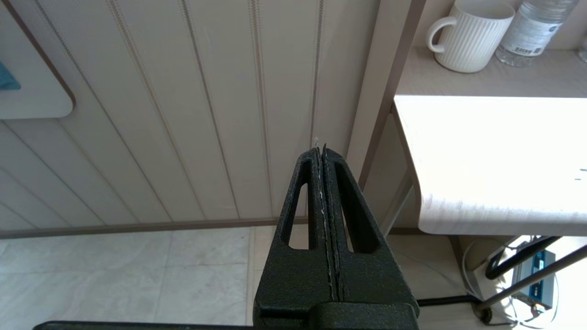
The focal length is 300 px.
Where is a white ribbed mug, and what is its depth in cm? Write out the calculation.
Pixel: (478, 22)
Endpoints: (444, 17), (496, 47)
Span in the image = sqrt((496 - 444)**2 + (47 - 17)**2) = 60 px
Real span ~ 10.0 cm
Distance = focal length * real span / span in the image = 300 * 10.0 / 60 = 50.0 cm
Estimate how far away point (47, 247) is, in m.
1.177
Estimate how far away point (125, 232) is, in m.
1.191
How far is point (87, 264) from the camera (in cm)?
112.5
